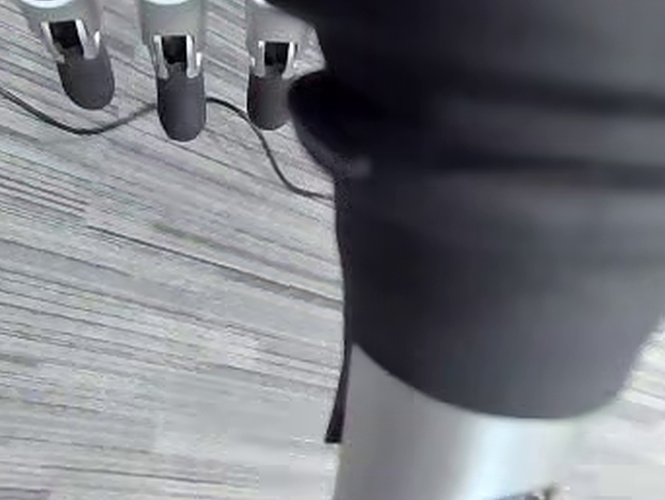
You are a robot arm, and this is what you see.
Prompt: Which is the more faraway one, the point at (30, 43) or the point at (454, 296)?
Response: point at (30, 43)

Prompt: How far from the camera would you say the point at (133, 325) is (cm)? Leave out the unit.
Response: 65.4

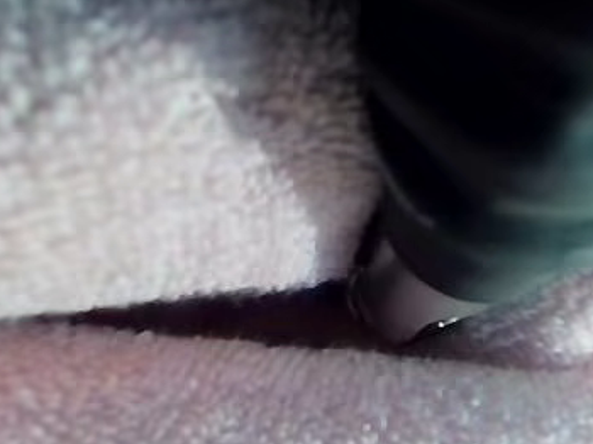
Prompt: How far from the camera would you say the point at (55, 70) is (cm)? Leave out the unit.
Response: 6.9

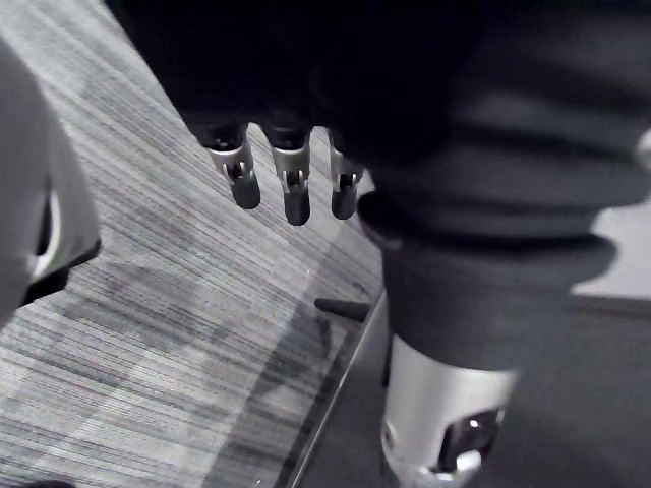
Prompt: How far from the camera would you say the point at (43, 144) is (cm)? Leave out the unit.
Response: 16.7

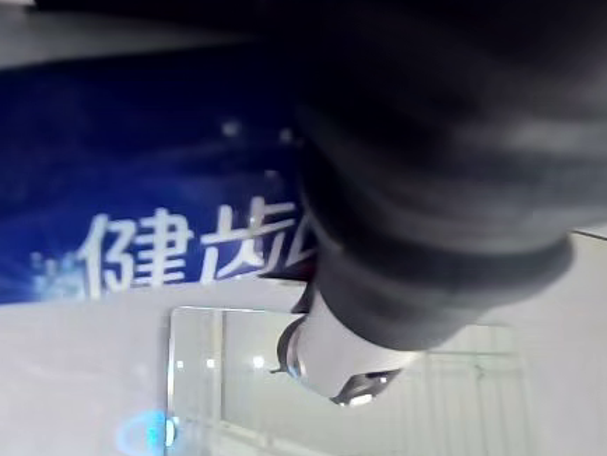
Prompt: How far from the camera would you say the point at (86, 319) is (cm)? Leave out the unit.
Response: 36.7

